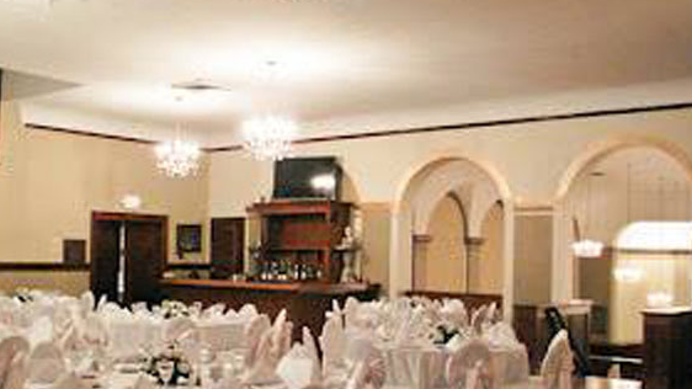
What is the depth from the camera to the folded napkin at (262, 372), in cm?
472.1
